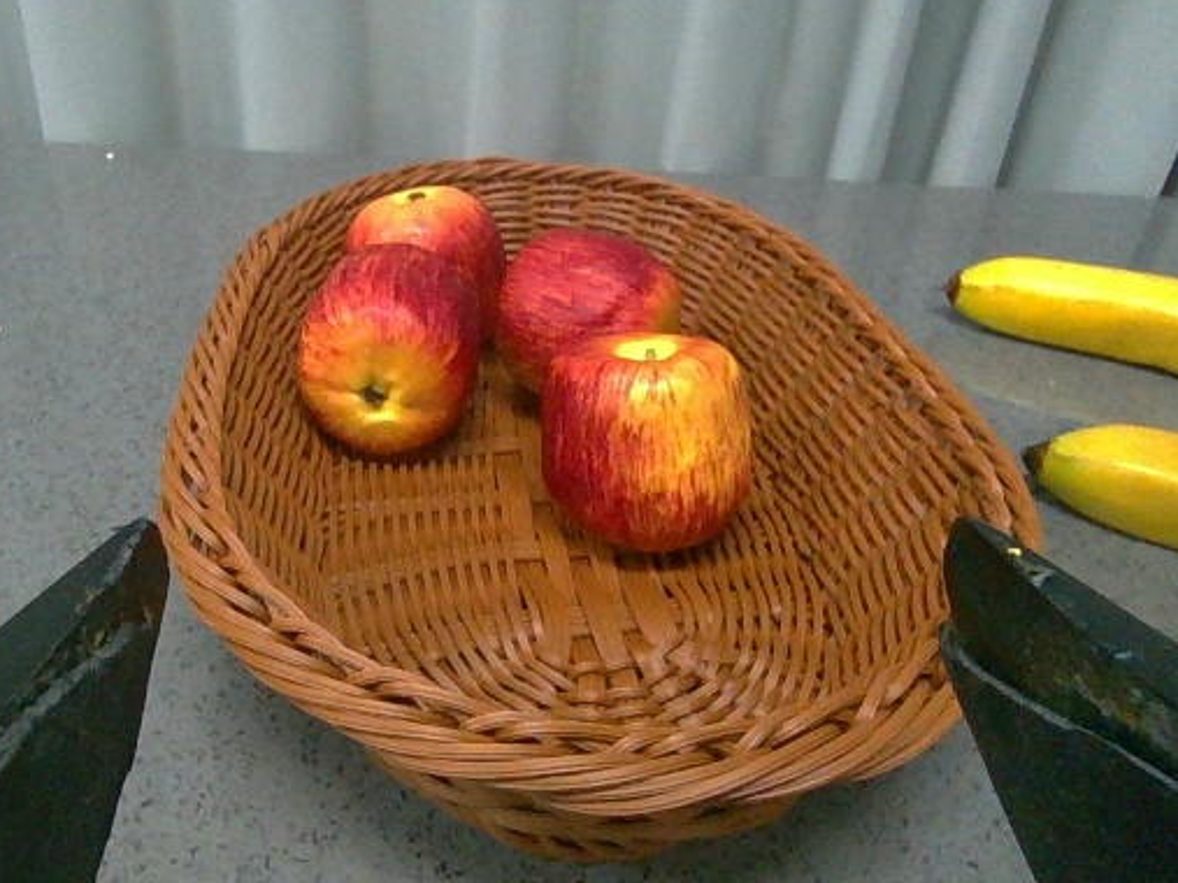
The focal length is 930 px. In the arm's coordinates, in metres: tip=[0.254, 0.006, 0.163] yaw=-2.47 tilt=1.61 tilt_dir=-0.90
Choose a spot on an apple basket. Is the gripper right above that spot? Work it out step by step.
Apple basket: pixel (600, 702)
Where the gripper would land: below the image
Offset right in the image ~ 0.035 m
Offset up in the image ~ 0.095 m
Image right, in the arm's axes = (cos(yaw), sin(yaw)) = (cos(-2.47), sin(-2.47)) = (-0.783, -0.622)
Image up, in the arm's axes = (-sin(yaw), cos(yaw)) = (0.622, -0.783)
Move = offset right * image right + offset up * image up = 0.035 * (-0.783, -0.622) + 0.095 * (0.622, -0.783) = (0.032, -0.096) m
Target = tip + move = (0.254, 0.006) + (0.032, -0.096) = (0.286, -0.090) m
Length of the move = sqrt(0.032**2 + (-0.096)**2) = 0.101 m
Lined up (within 0.02 m)? 0.101 >= 0.02, so no
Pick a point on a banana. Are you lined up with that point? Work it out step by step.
Banana: pixel (1132, 477)
Where the gripper would land: below the image
Offset right in the image ~ 0.234 m
Offset up in the image ~ 0.182 m
Image right, in the arm's axes = (cos(yaw), sin(yaw)) = (cos(-2.47), sin(-2.47)) = (-0.783, -0.622)
Image up, in the arm's axes = (-sin(yaw), cos(yaw)) = (0.622, -0.783)
Move = offset right * image right + offset up * image up = 0.234 * (-0.783, -0.622) + 0.182 * (0.622, -0.783) = (-0.070, -0.288) m
Target = tip + move = (0.254, 0.006) + (-0.070, -0.288) = (0.184, -0.282) m
Length of the move = sqrt((-0.070)**2 + (-0.288)**2) = 0.296 m
Lined up (within 0.02 m)? 0.296 >= 0.02, so no
